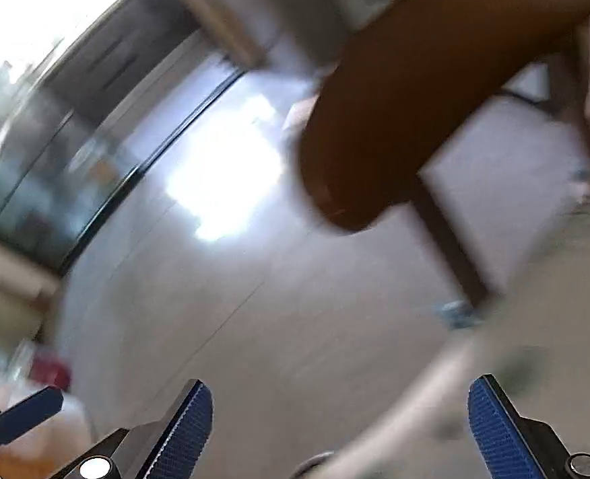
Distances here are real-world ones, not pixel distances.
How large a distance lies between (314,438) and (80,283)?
170.9cm

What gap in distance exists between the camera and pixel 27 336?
2191 mm

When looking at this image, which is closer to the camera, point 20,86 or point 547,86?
point 547,86

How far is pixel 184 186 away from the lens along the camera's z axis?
1912 mm

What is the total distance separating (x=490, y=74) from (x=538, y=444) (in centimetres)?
35.2

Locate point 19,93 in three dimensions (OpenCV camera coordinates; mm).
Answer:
(-1755, -944, 2067)

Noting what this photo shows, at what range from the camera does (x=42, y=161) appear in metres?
2.20

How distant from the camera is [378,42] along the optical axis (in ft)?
1.00

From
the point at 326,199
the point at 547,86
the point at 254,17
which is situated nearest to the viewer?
the point at 326,199

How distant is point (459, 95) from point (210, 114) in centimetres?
201.0

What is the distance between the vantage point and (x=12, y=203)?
2.16 meters

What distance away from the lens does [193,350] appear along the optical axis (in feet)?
4.44

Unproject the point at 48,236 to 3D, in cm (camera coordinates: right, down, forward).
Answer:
(-160.7, -5.2, 235.0)

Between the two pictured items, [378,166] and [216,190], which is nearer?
[378,166]

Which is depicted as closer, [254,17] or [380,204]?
[380,204]

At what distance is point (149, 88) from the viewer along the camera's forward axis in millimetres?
2699

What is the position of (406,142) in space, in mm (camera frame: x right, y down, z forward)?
(87, -79, 317)

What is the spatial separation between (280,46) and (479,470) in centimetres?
185.5

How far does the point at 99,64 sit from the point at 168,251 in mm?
1826

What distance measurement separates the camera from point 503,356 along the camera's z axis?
0.701 feet

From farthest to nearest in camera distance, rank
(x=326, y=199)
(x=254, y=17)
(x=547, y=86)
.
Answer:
(x=254, y=17) > (x=547, y=86) > (x=326, y=199)

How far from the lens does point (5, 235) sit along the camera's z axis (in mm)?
2174

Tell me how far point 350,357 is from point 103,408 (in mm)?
1130
